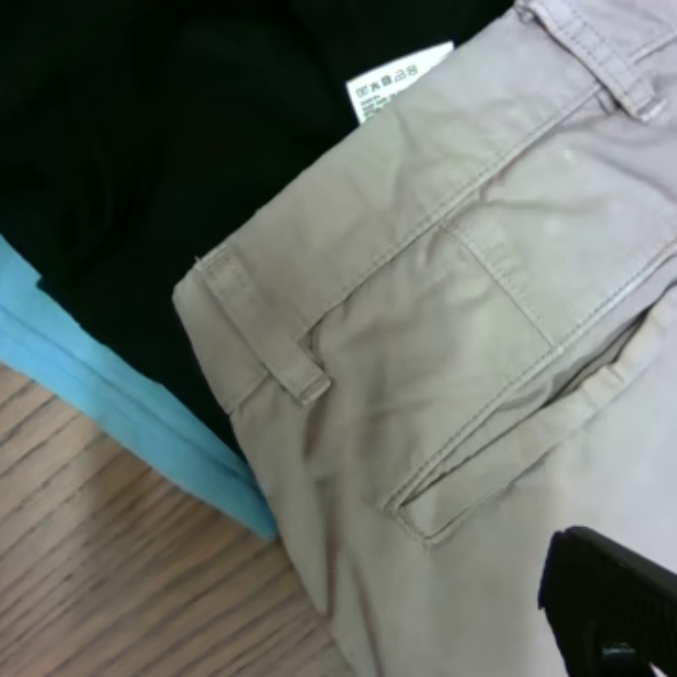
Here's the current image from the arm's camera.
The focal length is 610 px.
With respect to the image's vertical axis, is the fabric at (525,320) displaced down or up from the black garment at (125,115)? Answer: Down
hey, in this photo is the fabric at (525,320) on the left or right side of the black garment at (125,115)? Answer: Right
